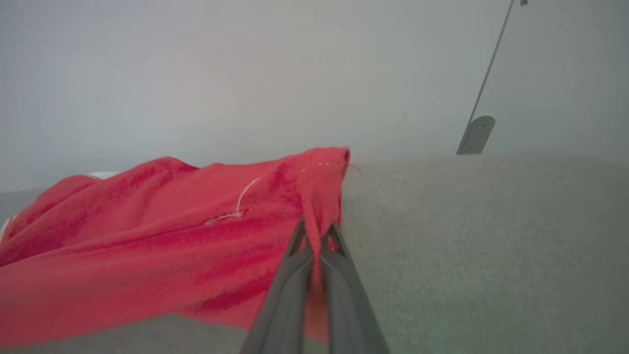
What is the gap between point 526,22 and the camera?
30.1cm

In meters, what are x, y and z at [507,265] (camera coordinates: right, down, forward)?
(0.158, 0.072, 0.193)

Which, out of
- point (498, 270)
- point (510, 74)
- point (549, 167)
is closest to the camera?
point (498, 270)

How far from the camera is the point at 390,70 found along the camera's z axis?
0.343 metres

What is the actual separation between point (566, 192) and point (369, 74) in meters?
0.266

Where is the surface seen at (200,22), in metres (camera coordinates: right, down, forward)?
(-0.140, -0.191, 0.294)

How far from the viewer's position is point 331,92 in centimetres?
36.8

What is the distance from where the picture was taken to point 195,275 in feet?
0.637

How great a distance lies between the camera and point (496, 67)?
0.346 meters

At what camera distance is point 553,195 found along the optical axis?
23.9 cm

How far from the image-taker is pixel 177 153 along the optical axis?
44.9 cm

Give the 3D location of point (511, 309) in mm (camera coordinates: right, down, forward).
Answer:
(144, 96, 170)

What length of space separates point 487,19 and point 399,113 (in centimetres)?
15.9

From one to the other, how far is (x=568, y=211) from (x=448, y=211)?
0.374ft

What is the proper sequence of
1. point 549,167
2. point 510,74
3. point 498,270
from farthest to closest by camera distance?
point 510,74
point 549,167
point 498,270

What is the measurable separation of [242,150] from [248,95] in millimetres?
111

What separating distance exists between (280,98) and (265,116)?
43mm

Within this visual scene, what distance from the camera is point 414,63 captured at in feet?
1.100

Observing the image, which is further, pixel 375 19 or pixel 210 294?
pixel 375 19

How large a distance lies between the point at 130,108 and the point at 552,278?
553 mm

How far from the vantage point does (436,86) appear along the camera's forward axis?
36.2 cm
